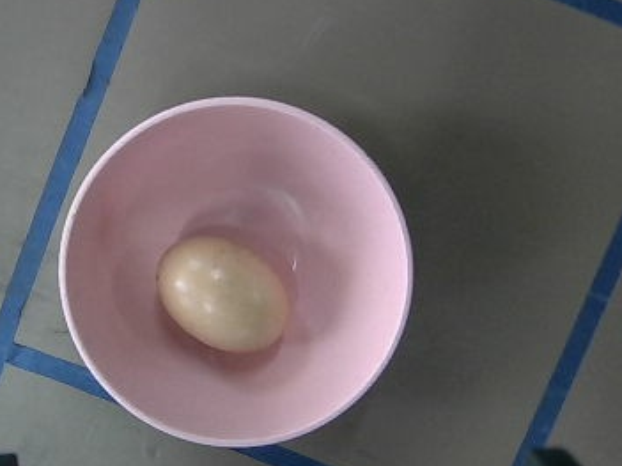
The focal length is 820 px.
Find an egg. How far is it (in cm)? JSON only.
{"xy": [218, 289], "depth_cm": 33.3}
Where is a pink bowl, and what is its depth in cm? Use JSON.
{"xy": [261, 174], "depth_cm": 35.3}
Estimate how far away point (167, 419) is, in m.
0.321
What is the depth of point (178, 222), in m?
0.361
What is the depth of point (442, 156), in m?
0.362
